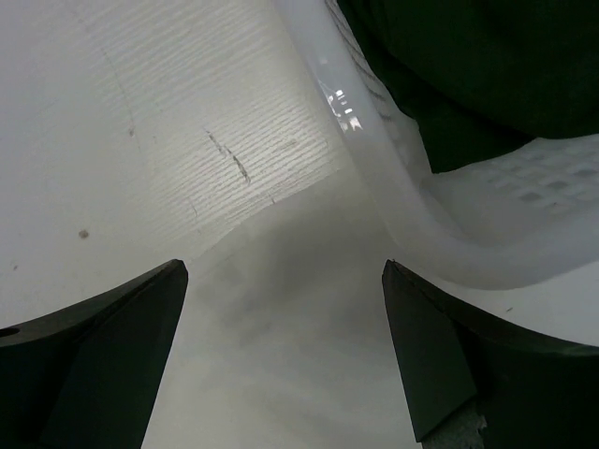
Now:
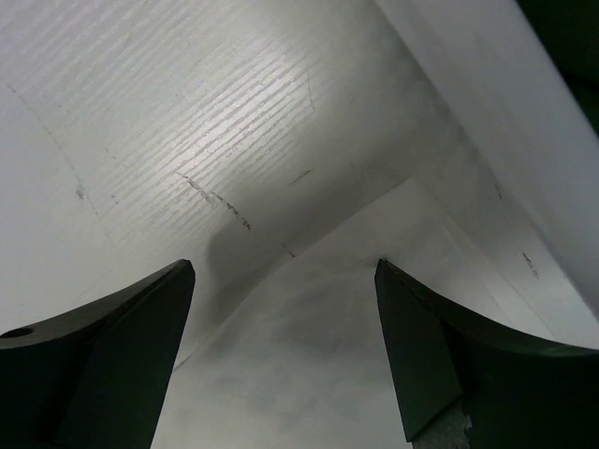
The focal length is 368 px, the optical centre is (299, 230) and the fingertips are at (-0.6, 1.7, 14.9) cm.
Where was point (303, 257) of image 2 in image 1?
[283, 205]
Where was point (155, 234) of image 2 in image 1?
[178, 170]
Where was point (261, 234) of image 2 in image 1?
[254, 183]
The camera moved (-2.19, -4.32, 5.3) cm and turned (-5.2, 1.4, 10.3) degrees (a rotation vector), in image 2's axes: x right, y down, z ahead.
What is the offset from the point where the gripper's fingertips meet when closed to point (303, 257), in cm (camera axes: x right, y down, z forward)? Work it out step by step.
Match in image 1: (283, 205)
Lens distortion: small
Corrected for the turn = (283, 205) rotated by (5.2, -1.4, -10.3) degrees = (267, 175)
Disparity in y = 175 - 257 = -82 px
Pixels from centre = 175 - 230 = -55 px
Depth = (focal length * move down - pixels from centre * move ahead) / disparity = (368 * (-4.32) - (-55) * 5.3) / (-82) = (-1589.76 - (-291.5)) / (-82) = -1298.26 / (-82) = 15.8 cm
Right of the camera = (x - centre x) * depth / focal length = (303 - 299) * 15.8 / 368 = 0.2 cm
Down from the camera = (y - centre y) * depth / focal length = (257 - 230) * 15.8 / 368 = 1.2 cm
Offset = (right, down, depth) - fingertips = (0.2, 1.2, 15.8) - (-0.6, 1.7, 14.9) = (0.8, -0.5, 0.9) cm
Would closing now pinch that exact spot? maybe
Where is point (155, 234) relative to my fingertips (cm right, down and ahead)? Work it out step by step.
Match in image 1: (178, 170)
Lens distortion: small
Corrected for the turn = (178, 170) rotated by (5.2, -1.4, -10.3) degrees = (154, 159)
Disparity in y = 159 - 234 = -75 px
Pixels from centre = 159 - 230 = -71 px
Depth = (focal length * move down - pixels from centre * move ahead) / disparity = (368 * (-4.32) - (-71) * 5.3) / (-75) = (-1589.76 - (-376.3)) / (-75) = -1213.46 / (-75) = 16.2 cm
Right of the camera = (x - centre x) * depth / focal length = (155 - 299) * 16.2 / 368 = -6.3 cm
Down from the camera = (y - centre y) * depth / focal length = (234 - 230) * 16.2 / 368 = 0.2 cm
Offset = (right, down, depth) - fingertips = (-6.3, 0.2, 16.2) - (-0.6, 1.7, 14.9) = (-5.7, -1.5, 1.3) cm
Would closing now pinch that exact spot? no
